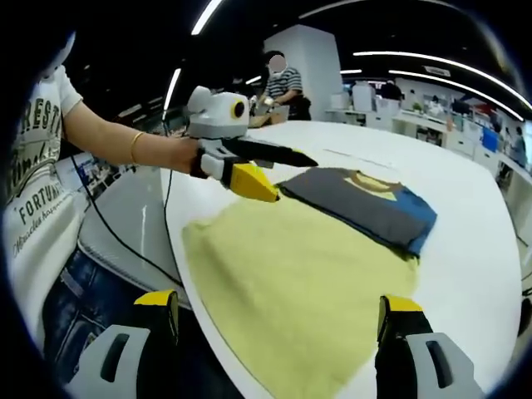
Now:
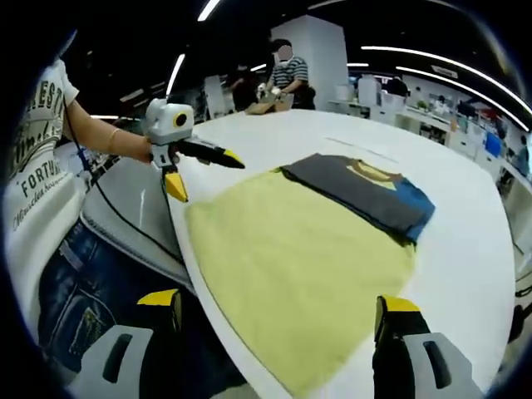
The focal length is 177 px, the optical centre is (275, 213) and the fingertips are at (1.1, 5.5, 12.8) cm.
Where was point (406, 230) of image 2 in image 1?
[408, 244]
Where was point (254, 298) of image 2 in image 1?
[253, 322]
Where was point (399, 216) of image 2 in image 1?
[400, 229]
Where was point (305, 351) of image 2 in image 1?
[306, 373]
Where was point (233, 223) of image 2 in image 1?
[230, 244]
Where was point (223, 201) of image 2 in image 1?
[219, 222]
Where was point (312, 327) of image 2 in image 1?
[312, 350]
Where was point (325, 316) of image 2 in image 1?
[325, 338]
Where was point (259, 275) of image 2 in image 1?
[258, 298]
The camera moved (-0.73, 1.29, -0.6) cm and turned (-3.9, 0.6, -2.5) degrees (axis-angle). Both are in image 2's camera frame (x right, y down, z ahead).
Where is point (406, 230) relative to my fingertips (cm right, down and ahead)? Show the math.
Same point in image 1: (408, 244)
Lens distortion: too large to triangulate
Depth by eye ≈ 21.0 cm
Right of the camera ≈ 19.5 cm
Down from the camera ≈ 2.6 cm
From the fingertips = (right, down, depth) - fingertips = (19.5, 2.6, 21.0) - (1.1, 5.5, 12.8) = (18.4, -2.9, 8.2) cm
Between the fingers? no
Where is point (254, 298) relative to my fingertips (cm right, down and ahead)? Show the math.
Same point in image 1: (253, 322)
Lens distortion: too large to triangulate
Depth by eye ≈ 18.3 cm
Right of the camera ≈ -2.3 cm
Down from the camera ≈ 9.7 cm
From the fingertips = (right, down, depth) - fingertips = (-2.3, 9.7, 18.3) - (1.1, 5.5, 12.8) = (-3.4, 4.2, 5.5) cm
Between the fingers? no
